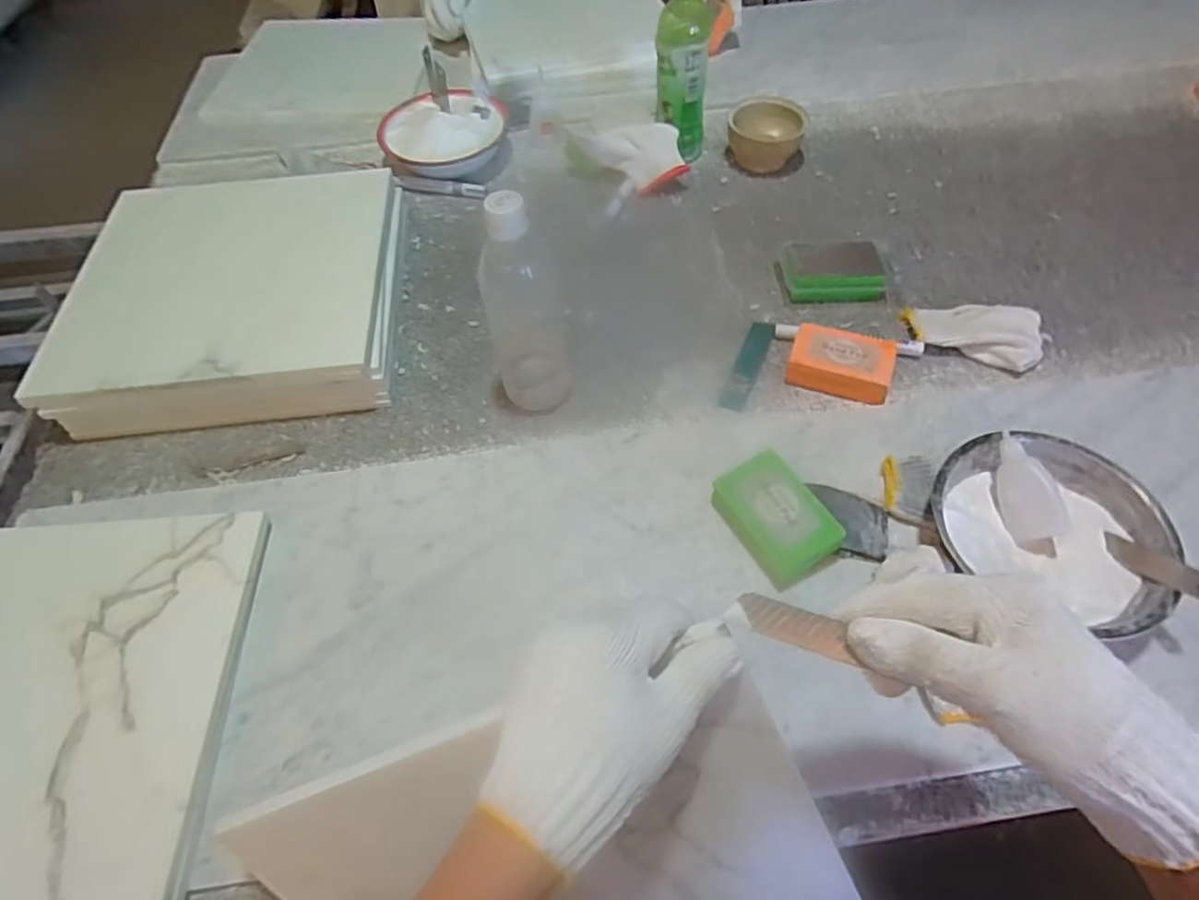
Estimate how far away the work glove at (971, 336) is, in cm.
62.9
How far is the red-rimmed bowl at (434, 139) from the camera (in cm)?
83.1
